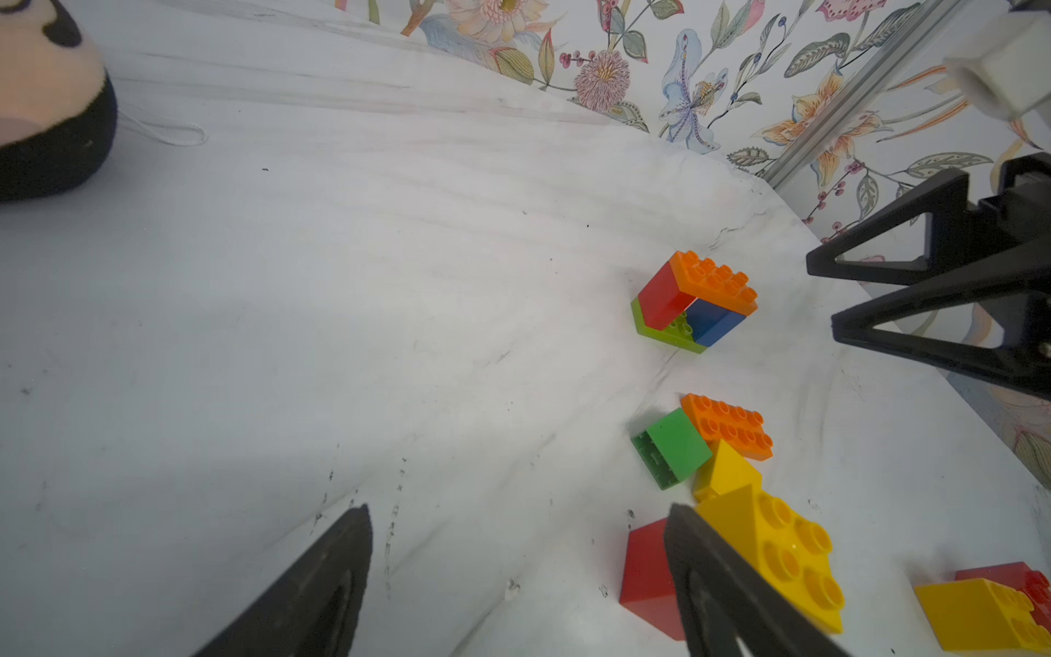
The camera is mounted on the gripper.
Operator: Quick check: the green brick at x=673, y=450 wider than 9 centimeters? Yes or no?
Robot: No
Operator: Find which of the orange brick at x=713, y=283 and the green brick at x=673, y=450 lies farther from the camera.
Robot: The orange brick, I'd say.
Operator: The yellow square brick at x=786, y=546 is how far from the camera?
Robot: Around 11.5 centimeters.
